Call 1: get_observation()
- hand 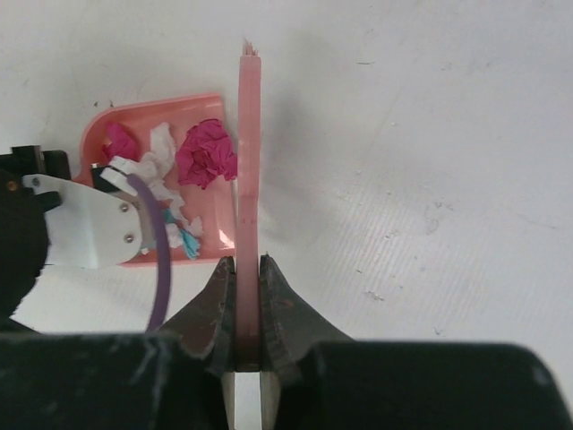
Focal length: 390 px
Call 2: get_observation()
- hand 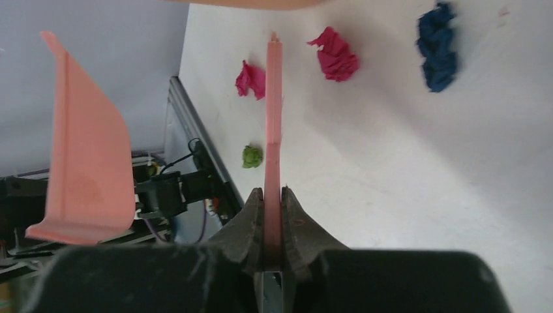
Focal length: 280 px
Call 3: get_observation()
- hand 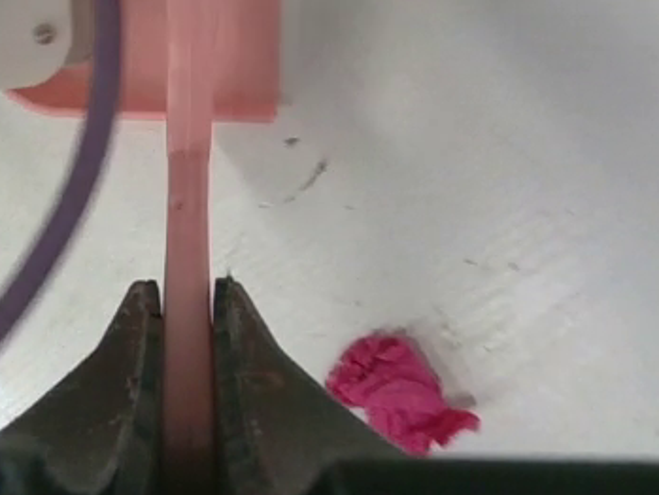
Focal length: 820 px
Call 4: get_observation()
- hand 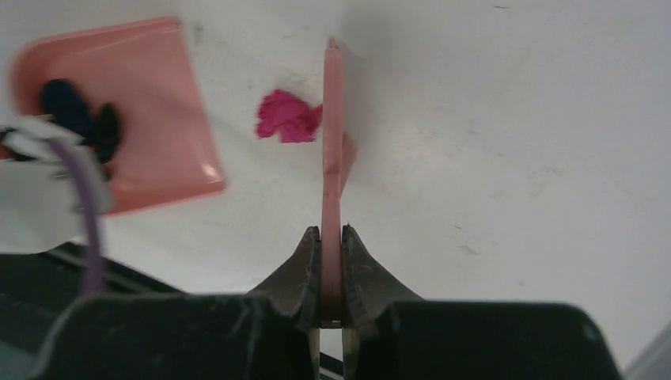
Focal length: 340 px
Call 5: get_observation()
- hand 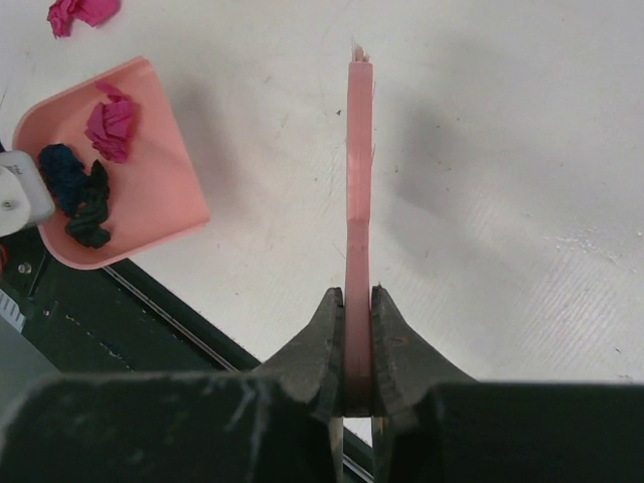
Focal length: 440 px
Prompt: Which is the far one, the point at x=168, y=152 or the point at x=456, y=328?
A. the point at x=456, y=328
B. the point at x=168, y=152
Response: B.

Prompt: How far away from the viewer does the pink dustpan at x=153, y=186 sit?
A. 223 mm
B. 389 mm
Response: B.

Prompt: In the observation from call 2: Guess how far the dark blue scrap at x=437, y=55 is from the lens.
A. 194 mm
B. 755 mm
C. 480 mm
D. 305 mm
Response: A.

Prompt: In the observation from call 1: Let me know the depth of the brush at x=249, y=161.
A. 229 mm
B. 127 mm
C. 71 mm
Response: B.

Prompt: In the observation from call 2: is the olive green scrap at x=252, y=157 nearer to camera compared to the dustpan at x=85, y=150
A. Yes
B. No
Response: B.

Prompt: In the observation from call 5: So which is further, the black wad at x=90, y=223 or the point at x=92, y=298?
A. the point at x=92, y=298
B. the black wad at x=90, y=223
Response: A.

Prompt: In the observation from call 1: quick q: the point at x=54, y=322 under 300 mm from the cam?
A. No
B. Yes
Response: A.

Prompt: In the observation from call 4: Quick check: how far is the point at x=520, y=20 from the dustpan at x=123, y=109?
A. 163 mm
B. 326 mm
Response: B.

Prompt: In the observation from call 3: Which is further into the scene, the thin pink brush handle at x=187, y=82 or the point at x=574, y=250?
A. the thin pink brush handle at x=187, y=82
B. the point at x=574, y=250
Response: B.

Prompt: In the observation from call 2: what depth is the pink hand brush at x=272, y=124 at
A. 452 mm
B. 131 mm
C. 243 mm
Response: B.

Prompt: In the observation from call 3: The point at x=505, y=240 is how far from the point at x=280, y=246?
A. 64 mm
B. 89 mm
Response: B.

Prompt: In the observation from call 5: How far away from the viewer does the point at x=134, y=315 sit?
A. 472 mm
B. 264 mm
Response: A.

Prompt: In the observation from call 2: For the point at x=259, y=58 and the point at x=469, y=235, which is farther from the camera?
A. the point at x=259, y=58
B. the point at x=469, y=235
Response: A.

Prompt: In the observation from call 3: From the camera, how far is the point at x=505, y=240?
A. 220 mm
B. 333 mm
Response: B.

